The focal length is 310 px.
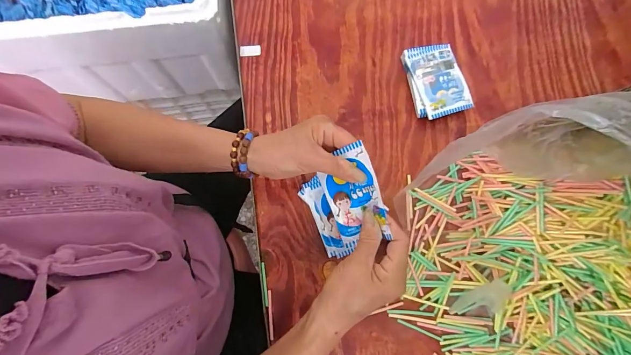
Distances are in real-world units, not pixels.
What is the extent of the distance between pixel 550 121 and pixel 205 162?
35.9 centimetres

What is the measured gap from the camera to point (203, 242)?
421mm

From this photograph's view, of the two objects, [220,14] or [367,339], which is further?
[220,14]

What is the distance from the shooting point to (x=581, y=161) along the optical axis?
32.9cm

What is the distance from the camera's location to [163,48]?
20.83 inches

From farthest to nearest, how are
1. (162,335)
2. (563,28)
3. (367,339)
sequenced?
(563,28)
(367,339)
(162,335)

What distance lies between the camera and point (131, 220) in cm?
25.3

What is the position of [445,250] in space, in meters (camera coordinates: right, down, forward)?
(0.176, 0.099, 0.418)

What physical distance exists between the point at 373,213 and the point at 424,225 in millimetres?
142

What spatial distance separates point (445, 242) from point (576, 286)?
15.4 cm

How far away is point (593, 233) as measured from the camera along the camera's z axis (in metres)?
0.370

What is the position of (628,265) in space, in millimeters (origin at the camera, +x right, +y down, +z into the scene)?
(352, 99, 347)

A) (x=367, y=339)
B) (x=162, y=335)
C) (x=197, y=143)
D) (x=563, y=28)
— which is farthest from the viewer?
(x=563, y=28)

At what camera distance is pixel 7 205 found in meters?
0.182

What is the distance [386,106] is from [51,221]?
0.411 metres

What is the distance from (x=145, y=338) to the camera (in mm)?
217

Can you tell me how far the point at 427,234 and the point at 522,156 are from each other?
14.8 centimetres

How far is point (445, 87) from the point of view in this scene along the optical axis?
44.2 centimetres

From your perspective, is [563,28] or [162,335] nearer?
[162,335]

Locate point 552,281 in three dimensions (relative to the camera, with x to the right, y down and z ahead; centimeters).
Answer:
(29.8, 13.0, 38.8)

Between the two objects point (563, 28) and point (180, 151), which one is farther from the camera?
point (563, 28)

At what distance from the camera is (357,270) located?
0.297 metres

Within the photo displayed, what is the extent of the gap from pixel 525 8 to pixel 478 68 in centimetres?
13.9
